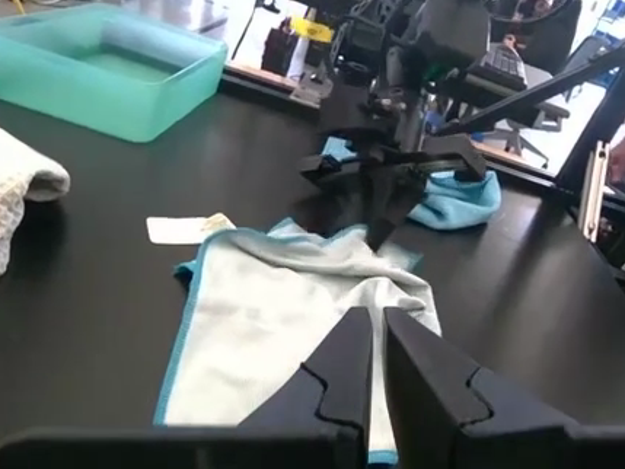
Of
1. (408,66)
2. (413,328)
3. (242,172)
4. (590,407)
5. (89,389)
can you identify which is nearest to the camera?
(413,328)

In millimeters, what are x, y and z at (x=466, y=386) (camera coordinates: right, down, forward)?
(22, 22, 66)

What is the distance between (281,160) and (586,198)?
16.73 inches

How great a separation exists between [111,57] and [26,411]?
1.908 feet

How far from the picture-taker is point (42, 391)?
247mm

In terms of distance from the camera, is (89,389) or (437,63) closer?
(89,389)

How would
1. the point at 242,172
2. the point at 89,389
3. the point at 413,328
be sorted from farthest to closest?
1. the point at 242,172
2. the point at 89,389
3. the point at 413,328

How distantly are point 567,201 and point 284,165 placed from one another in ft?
1.488

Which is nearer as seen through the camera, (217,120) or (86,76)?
(86,76)

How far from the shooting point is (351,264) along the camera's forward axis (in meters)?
0.383

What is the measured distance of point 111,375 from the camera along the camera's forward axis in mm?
264

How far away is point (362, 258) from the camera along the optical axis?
0.391 metres

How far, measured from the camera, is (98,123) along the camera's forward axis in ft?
1.606

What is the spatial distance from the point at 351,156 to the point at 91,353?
0.922 ft

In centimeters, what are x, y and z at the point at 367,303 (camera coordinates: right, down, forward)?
(4.2, 5.3, 35.6)

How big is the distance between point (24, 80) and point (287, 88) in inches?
14.92

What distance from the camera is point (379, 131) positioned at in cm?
40.8

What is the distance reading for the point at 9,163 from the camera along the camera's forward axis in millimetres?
318

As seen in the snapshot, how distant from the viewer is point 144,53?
69.4 cm

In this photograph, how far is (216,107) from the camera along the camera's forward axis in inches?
25.37

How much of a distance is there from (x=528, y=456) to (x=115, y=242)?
0.363 meters

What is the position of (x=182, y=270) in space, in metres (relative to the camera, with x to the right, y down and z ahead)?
(-0.095, 0.027, 0.352)

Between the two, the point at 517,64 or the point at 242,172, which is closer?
the point at 242,172
